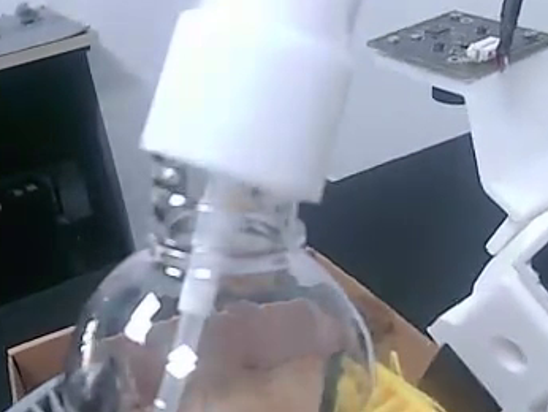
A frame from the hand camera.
Which one's nearer, the spot at (86, 32) or the spot at (225, 170)? -> the spot at (225, 170)
Tell me which of the spot at (149, 365) and the spot at (7, 181) sits nearer to the lens. -> the spot at (149, 365)
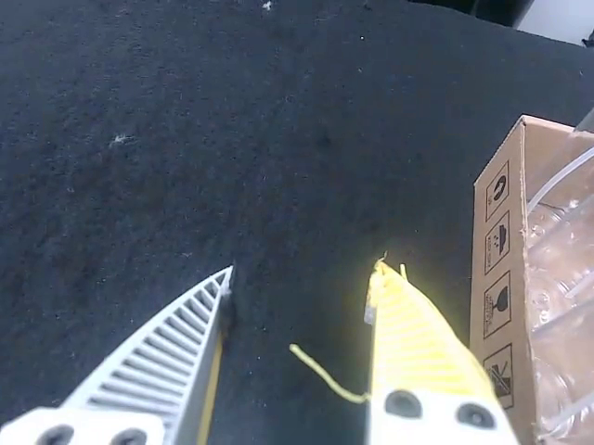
Which one's nearer, the spot at (140, 19) or the spot at (84, 222)? -> the spot at (84, 222)
Tell me which of the box wall near (501, 277) and the spot at (102, 63) sits nearer to the lens. -> the box wall near (501, 277)
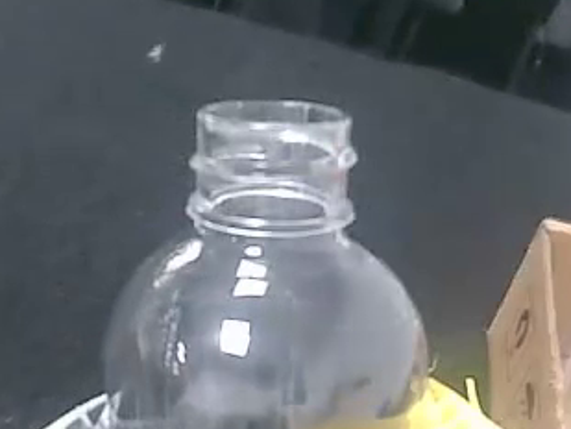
Which one's nearer, the spot at (74, 211) or the bottle near (267, 385)? -> the bottle near (267, 385)
Tell me which of the spot at (19, 248) and the spot at (368, 354) sits nearer to the lens. -> the spot at (368, 354)
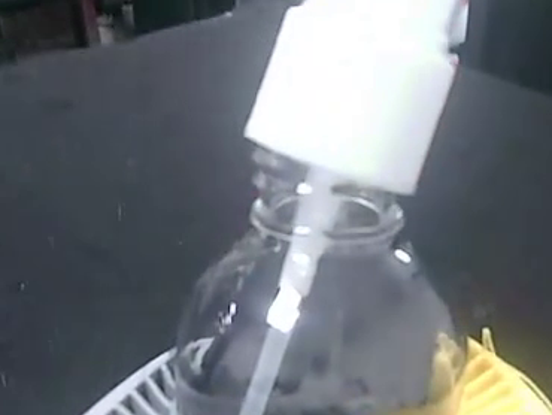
Which one's nearer, the bottle near (328, 306) or the spot at (500, 306)? -> the bottle near (328, 306)
Tell me which of the spot at (458, 290) and the spot at (334, 275) sits nearer to the lens. -> the spot at (334, 275)
